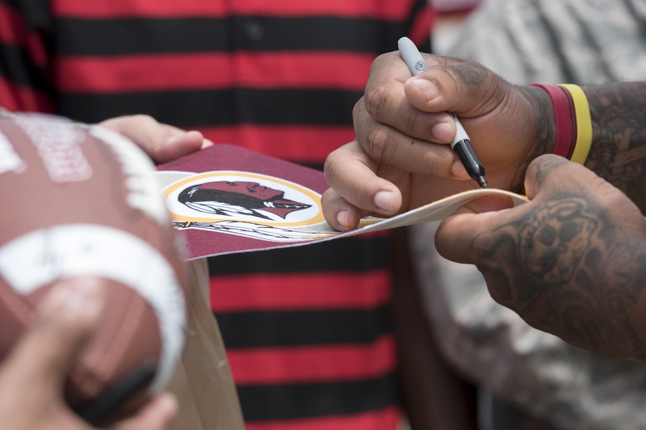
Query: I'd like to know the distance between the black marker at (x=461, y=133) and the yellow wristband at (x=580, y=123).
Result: around 12.7 cm
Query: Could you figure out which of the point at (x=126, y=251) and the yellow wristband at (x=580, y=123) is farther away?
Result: the yellow wristband at (x=580, y=123)
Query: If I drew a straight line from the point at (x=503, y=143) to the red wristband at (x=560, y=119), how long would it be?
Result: around 6.2 cm
